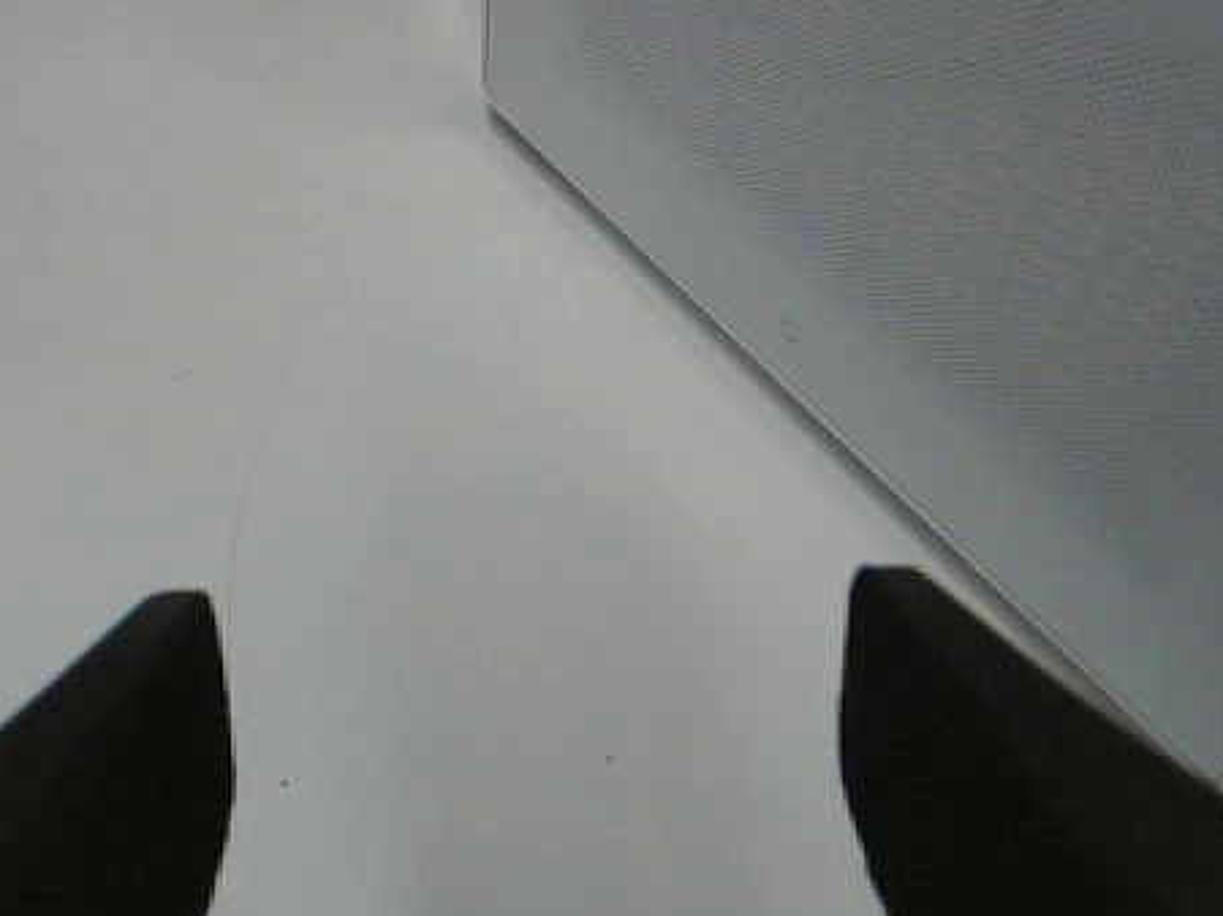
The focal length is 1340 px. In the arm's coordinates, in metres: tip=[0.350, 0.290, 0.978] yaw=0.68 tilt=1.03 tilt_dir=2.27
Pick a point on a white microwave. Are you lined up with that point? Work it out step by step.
White microwave: pixel (990, 88)
Spot straight below the gripper: below the image
Error right in the image: about 0.101 m
Error up in the image: about 0.183 m
Image right, in the arm's axes = (cos(yaw), sin(yaw)) = (cos(0.68), sin(0.68)) = (0.778, 0.629)
Image up, in the arm's axes = (-sin(yaw), cos(yaw)) = (-0.629, 0.778)
Move = error right * image right + error up * image up = 0.101 * (0.778, 0.629) + 0.183 * (-0.629, 0.778) = (-0.037, 0.206) m
Target = tip + move = (0.350, 0.290) + (-0.037, 0.206) = (0.313, 0.496) m
Distance to move = sqrt((-0.037)^2 + 0.206^2) = 0.209 m
Lined up (within 0.02 m)? 0.209 >= 0.02, so no
